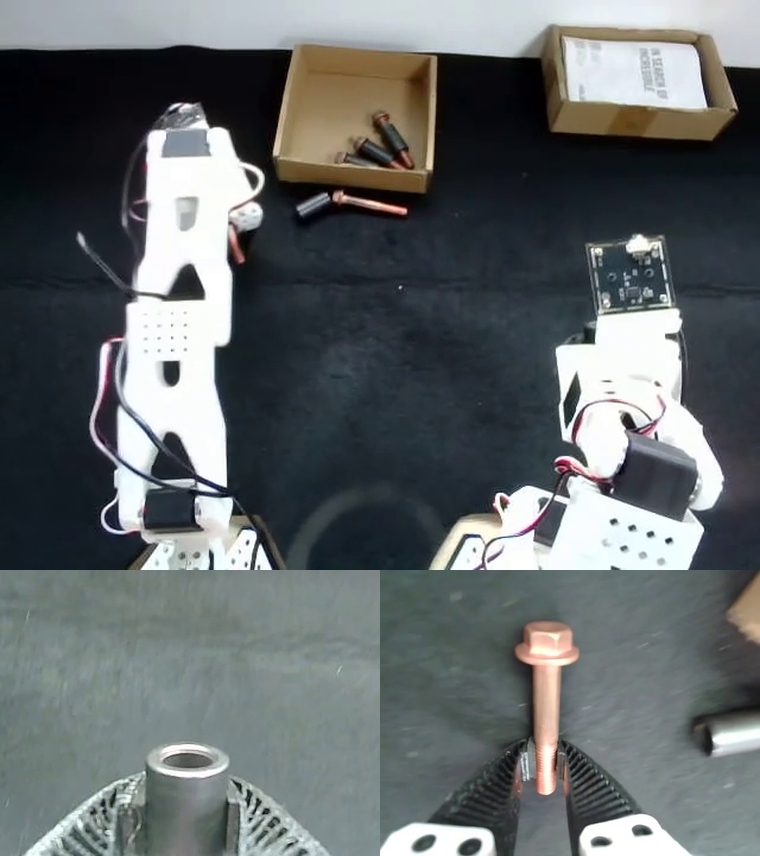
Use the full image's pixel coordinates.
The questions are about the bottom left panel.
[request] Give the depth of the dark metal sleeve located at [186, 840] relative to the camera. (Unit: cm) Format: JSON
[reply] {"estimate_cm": 11.8}
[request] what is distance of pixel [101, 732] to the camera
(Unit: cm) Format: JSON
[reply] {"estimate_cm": 25.6}
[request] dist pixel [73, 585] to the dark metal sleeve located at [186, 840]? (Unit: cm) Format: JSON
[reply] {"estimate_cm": 19.2}
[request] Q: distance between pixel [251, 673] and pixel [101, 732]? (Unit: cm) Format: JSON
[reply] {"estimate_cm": 9.0}
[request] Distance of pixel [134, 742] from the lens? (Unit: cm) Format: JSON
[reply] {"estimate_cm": 25.9}
